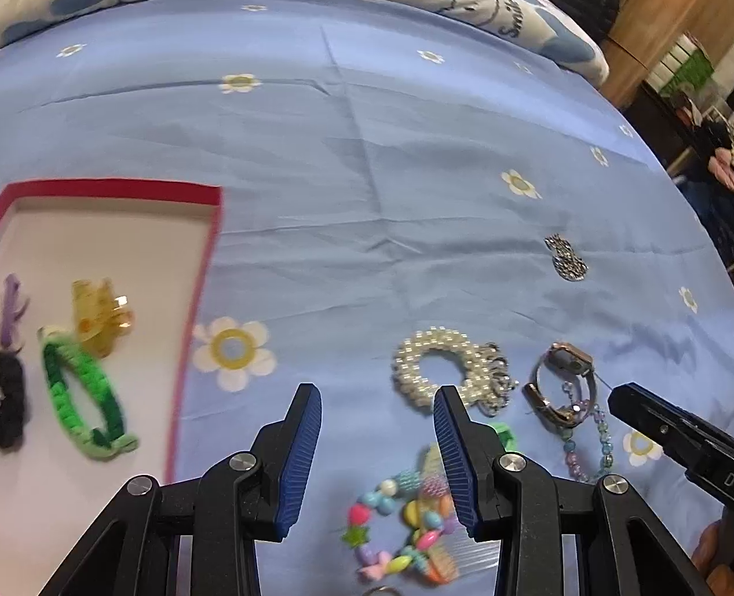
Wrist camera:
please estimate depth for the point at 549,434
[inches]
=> 8.5in
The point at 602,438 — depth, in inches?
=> 8.7in
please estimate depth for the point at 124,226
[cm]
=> 21.1cm
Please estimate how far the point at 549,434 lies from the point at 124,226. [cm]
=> 33.6cm
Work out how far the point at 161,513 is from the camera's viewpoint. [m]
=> 0.061m
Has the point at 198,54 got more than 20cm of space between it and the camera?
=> yes
